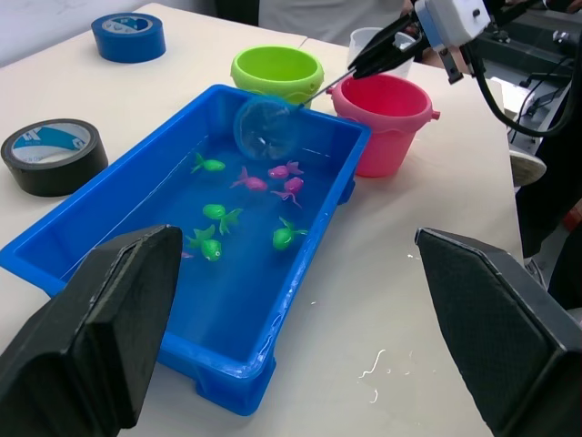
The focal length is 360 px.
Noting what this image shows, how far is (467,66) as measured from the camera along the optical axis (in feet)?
0.914

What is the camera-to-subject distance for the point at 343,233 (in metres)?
0.370

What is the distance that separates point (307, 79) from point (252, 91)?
0.224 ft

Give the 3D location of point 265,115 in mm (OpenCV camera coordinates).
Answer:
(-29, -115, 403)

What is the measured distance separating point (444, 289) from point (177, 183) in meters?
0.340

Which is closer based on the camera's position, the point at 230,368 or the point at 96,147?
the point at 230,368

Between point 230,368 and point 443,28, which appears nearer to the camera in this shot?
point 230,368

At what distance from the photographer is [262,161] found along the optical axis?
42.3 centimetres

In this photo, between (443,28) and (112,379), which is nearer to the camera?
(112,379)

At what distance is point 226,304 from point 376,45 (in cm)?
26.1

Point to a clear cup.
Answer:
(364, 41)

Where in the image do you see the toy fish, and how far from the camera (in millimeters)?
(286, 169), 409 millimeters

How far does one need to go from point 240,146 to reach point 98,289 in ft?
1.178

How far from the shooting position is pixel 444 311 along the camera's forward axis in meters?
0.086

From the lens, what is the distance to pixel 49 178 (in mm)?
356

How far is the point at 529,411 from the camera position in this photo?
6.1cm

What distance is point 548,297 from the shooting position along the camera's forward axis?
6.3 cm

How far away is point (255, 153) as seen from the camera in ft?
1.354

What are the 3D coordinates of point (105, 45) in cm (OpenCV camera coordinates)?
(-32.1, -29.6, 61.1)
